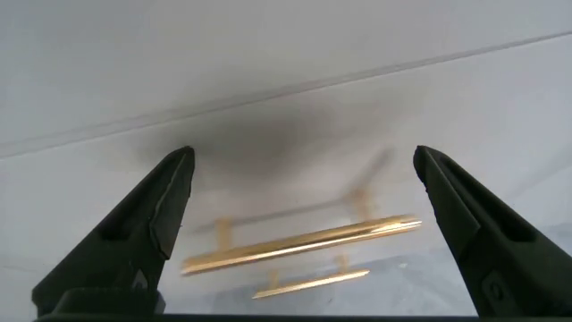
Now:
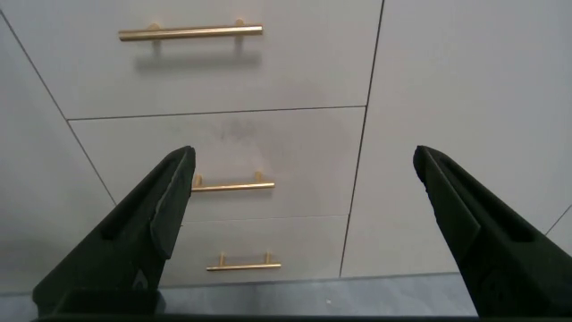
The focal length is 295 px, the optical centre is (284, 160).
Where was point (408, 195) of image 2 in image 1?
out of view
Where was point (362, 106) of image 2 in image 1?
out of view
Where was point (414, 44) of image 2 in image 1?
out of view
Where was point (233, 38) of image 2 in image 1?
out of view
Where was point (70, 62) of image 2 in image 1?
out of view
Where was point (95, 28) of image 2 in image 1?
out of view
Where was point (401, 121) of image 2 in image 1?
out of view
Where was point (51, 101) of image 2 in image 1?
out of view
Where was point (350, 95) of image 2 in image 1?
out of view
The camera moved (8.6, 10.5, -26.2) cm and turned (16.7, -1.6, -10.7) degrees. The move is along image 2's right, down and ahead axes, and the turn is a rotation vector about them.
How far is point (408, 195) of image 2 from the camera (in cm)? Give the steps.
Same point in image 1: out of view, so can't triangulate
Depth: about 54.0 cm
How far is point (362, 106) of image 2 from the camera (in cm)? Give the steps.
Same point in image 1: out of view, so can't triangulate
Depth: about 40.2 cm
